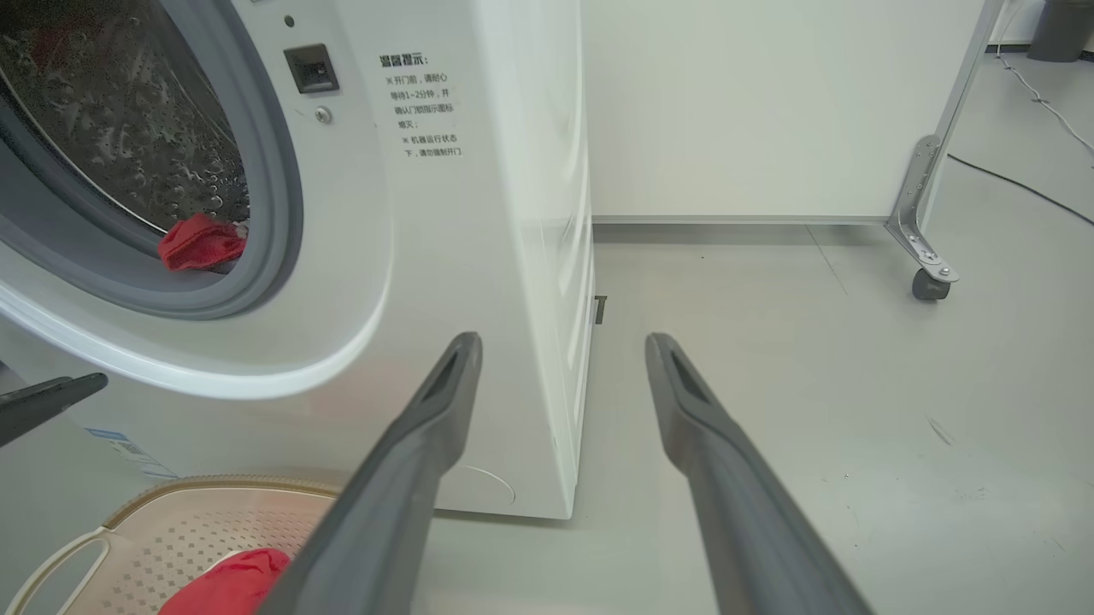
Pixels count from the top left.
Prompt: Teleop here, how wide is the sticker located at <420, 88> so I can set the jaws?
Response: 2.9 centimetres

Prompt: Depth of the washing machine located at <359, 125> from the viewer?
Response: 20.4 centimetres

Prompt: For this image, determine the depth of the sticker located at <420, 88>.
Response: 17.5 centimetres

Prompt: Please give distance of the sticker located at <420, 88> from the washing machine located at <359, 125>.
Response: 4.8 centimetres

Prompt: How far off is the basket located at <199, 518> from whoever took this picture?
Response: 38.9 centimetres

